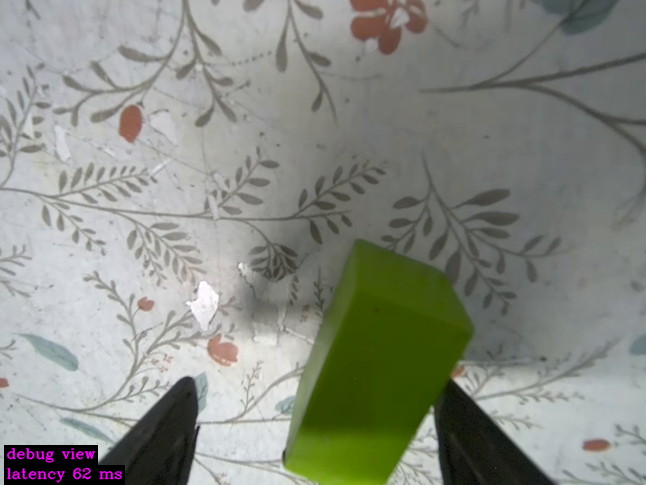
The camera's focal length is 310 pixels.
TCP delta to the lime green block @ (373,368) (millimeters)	15 right, 22 up and 9 back
